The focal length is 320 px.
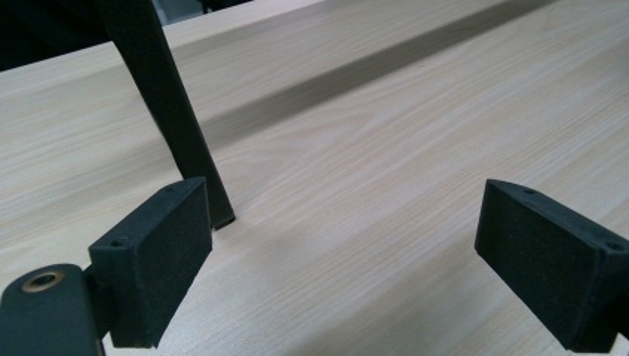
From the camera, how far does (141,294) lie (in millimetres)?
67

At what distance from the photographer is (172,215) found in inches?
3.11

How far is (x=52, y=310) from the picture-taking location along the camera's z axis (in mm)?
54

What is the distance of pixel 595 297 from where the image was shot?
0.060 metres
